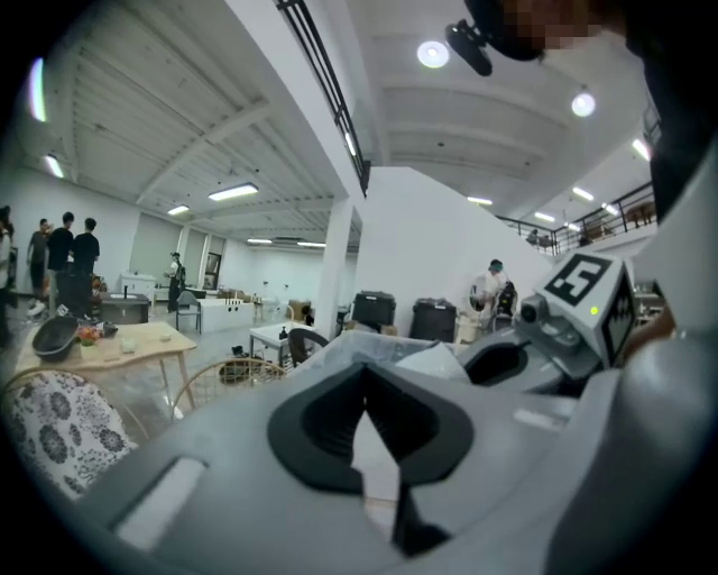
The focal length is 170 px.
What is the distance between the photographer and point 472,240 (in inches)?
108.69

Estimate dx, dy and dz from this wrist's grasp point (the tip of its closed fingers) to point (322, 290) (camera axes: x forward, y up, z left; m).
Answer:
(2.099, -0.096, 0.523)

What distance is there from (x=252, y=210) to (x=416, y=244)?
3495 millimetres

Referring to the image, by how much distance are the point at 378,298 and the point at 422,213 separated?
74.17 inches

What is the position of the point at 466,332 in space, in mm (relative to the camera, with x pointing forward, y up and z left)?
(2330, -846, -1642)

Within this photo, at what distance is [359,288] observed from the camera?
119.21 inches

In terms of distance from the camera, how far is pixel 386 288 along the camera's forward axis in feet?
9.653

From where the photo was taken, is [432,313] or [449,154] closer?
[432,313]

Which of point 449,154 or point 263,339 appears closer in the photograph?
point 263,339

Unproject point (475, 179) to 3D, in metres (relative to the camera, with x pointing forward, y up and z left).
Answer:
(5.520, 4.077, -4.640)

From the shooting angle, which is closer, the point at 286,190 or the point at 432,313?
the point at 432,313

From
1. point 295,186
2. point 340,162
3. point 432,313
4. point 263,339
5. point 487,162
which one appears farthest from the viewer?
point 487,162

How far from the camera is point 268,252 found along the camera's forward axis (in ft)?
19.256

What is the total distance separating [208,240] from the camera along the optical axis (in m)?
4.317

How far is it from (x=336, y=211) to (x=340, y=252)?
0.599 metres

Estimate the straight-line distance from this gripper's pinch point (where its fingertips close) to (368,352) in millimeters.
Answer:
544

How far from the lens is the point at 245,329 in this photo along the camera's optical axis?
3.627m

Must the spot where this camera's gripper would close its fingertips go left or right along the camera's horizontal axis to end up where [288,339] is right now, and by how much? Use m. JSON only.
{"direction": "left", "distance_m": 0.548}

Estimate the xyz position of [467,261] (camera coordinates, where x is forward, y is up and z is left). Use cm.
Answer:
(275.5, 32.5, -191.7)

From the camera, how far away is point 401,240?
117.37 inches

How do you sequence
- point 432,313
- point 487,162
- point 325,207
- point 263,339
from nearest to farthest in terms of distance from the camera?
point 263,339
point 432,313
point 325,207
point 487,162

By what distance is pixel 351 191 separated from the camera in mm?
2309

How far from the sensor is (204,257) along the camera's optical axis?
14.047 feet

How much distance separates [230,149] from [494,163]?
25.040 ft

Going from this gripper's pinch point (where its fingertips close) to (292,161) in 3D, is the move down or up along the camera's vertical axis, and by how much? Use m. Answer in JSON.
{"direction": "up", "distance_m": 1.614}

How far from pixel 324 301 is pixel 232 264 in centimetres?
516.0

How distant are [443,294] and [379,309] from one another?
133.4cm
